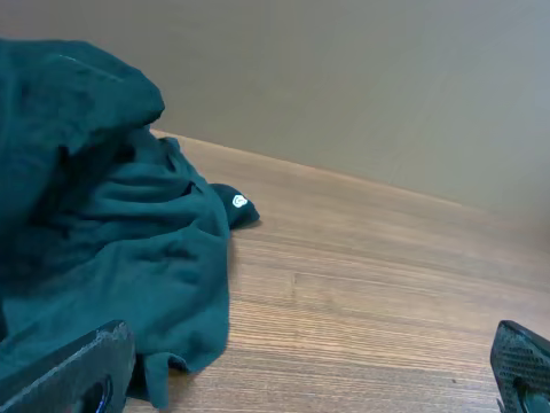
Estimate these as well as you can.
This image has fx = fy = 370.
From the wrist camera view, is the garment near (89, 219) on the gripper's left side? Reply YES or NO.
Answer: YES
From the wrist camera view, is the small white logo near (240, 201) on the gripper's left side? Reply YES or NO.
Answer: YES
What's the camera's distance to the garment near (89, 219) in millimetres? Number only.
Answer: 277
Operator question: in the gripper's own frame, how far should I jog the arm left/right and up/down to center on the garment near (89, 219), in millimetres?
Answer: left by 169; down by 58
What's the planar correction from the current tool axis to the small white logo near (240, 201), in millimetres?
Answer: left by 88; down by 113
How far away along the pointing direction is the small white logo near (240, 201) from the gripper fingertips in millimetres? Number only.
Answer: 323
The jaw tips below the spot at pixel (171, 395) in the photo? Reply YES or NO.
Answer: NO
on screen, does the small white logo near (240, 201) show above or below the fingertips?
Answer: above
